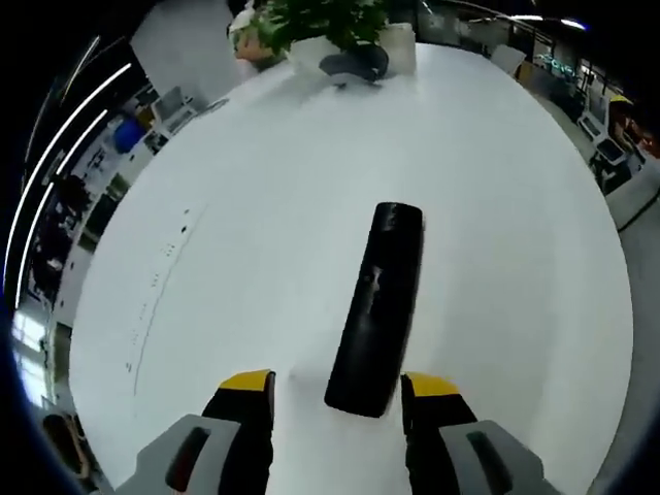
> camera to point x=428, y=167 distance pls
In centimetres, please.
That's 19.6 cm.
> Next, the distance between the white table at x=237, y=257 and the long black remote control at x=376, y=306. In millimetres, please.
136 mm or so.
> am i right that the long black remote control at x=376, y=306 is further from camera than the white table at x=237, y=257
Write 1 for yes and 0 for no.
0
